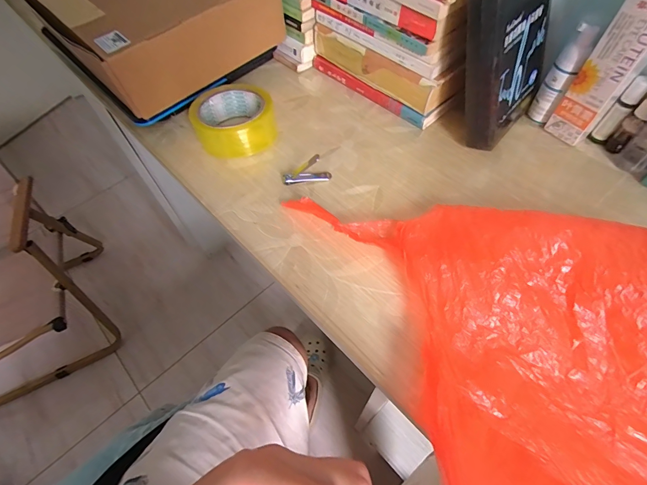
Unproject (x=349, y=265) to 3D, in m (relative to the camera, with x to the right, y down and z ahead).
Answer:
(0.028, 0.024, 0.366)

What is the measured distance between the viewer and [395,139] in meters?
0.468

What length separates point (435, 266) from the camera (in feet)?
1.064

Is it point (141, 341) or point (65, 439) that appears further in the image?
point (65, 439)

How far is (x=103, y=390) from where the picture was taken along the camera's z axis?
3.960 feet

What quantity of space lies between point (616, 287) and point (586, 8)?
343mm

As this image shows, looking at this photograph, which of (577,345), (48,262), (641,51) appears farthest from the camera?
(48,262)

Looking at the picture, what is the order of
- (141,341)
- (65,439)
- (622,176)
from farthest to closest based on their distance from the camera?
(65,439) → (141,341) → (622,176)

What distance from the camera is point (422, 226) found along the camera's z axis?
13.95 inches

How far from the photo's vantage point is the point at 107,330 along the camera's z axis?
100.4 centimetres

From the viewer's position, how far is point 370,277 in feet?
1.173

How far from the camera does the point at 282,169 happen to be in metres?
0.447

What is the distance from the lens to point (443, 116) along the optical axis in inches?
18.74

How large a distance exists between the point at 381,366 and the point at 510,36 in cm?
35.8

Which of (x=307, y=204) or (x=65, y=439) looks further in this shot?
(x=65, y=439)

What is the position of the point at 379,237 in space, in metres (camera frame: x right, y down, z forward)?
(0.061, -0.005, 0.373)

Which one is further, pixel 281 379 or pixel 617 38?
pixel 281 379

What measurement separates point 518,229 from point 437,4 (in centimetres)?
24.3

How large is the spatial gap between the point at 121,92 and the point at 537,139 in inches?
20.92

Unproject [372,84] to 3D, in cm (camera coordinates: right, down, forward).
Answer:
(6.9, -22.1, 48.4)

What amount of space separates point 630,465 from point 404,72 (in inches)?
17.47

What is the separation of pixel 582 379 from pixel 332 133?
383 millimetres

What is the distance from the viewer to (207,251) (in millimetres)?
1172
